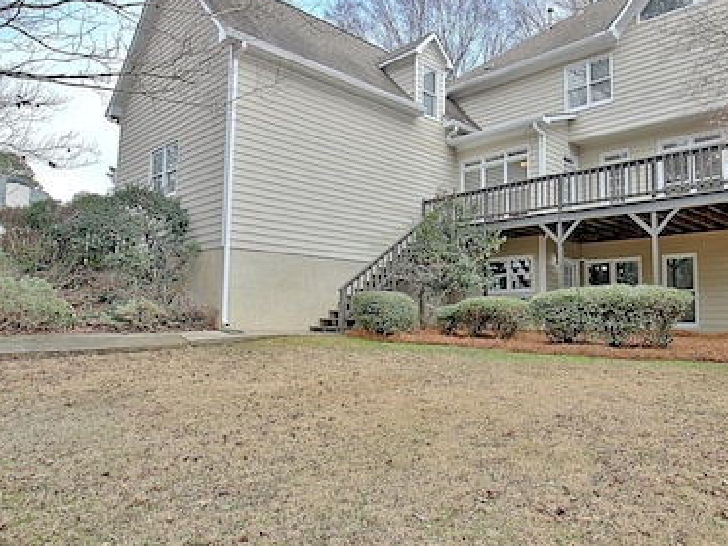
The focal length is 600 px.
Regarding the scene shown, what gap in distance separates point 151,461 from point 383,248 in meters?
11.7

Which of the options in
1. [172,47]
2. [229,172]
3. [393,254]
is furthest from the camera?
[393,254]

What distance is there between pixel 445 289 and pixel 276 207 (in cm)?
448

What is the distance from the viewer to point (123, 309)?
12.2m

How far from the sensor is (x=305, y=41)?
15.5 metres

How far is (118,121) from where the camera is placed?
19170 millimetres

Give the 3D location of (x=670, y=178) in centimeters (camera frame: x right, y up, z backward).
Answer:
(655, 202, -1199)

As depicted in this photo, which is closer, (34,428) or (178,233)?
(34,428)

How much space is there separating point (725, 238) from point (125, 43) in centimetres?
1382

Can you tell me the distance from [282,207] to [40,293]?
4.96 m

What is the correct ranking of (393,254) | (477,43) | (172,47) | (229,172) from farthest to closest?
1. (477,43)
2. (393,254)
3. (229,172)
4. (172,47)

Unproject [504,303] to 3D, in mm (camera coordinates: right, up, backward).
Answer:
(2839, -598, -11756)

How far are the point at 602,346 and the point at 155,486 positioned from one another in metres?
8.29

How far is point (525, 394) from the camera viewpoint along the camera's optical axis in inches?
247

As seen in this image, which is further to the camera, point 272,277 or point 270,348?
point 272,277

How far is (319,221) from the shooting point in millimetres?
14670

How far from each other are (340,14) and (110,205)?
1776 cm

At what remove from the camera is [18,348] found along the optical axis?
9.32 meters

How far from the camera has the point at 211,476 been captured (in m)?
4.17

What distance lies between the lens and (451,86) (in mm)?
19371

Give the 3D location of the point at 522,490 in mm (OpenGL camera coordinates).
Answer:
(970, -1319, -3598)

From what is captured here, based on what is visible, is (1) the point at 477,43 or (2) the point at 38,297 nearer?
(2) the point at 38,297

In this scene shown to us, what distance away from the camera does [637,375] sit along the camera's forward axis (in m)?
7.30
